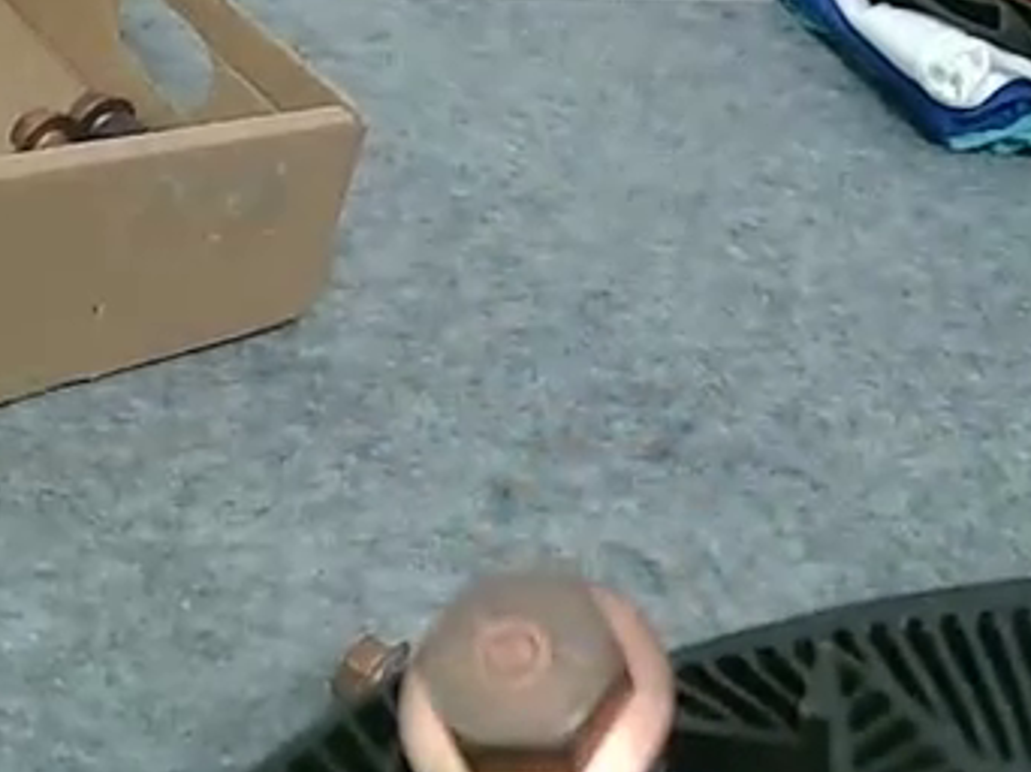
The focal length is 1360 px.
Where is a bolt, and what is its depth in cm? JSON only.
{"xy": [526, 670], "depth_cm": 10.5}
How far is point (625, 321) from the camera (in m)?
0.441
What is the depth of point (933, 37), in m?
0.625
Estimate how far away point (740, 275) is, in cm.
48.7
